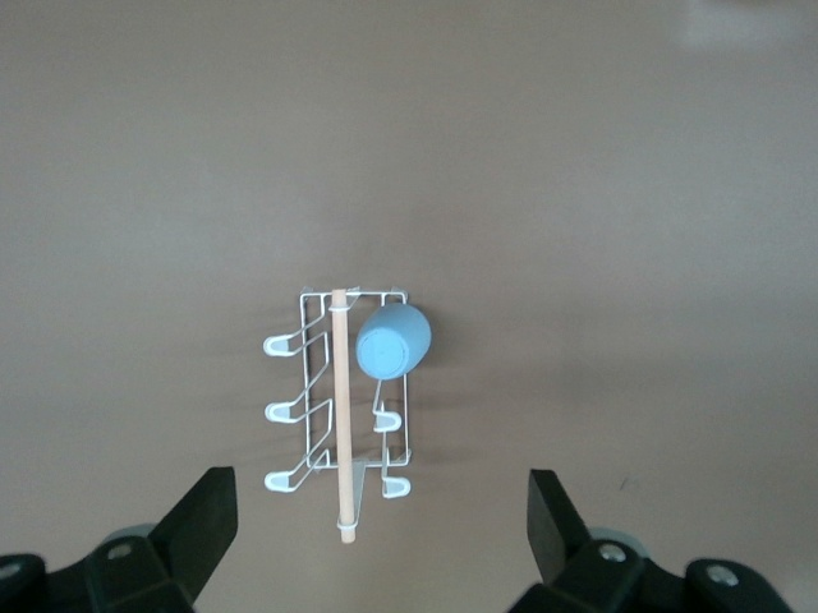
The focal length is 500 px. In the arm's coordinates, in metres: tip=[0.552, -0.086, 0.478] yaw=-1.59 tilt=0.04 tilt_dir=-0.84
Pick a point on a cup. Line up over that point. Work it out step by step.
Cup: at (391, 339)
Where the gripper would land: (392, 357)
Gap right in the image ~ 0.000 m
Gap up in the image ~ 0.018 m
Image right, in the arm's axes = (cos(yaw), sin(yaw)) = (cos(-1.59), sin(-1.59)) = (-0.019, -1.000)
Image up, in the arm's axes = (-sin(yaw), cos(yaw)) = (1.000, -0.019)
Move = gap right * image right + gap up * image up = 0.000 * (-0.019, -1.000) + 0.018 * (1.000, -0.019) = (0.018, 0.000) m
Target = tip + move = (0.552, -0.086) + (0.018, 0.000) = (0.570, -0.086) m
Length of the move = sqrt(0.018**2 + 0.000**2) = 0.018 m
Already lined up (within 0.02 m)? 0.018 < 0.02, so yes
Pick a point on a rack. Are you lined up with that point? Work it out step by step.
Rack: at (339, 410)
Where the gripper would land: (392, 357)
Gap right in the image ~ -0.051 m
Gap up in the image ~ -0.048 m
Image right, in the arm's axes = (cos(yaw), sin(yaw)) = (cos(-1.59), sin(-1.59)) = (-0.019, -1.000)
Image up, in the arm's axes = (-sin(yaw), cos(yaw)) = (1.000, -0.019)
Move = gap right * image right + gap up * image up = -0.051 * (-0.019, -1.000) + (-0.048) * (1.000, -0.019) = (-0.047, 0.052) m
Target = tip + move = (0.552, -0.086) + (-0.047, 0.052) = (0.505, -0.034) m
Length of the move = sqrt((-0.047)**2 + 0.052**2) = 0.070 m
Lined up (within 0.02 m)? 0.070 >= 0.02, so no
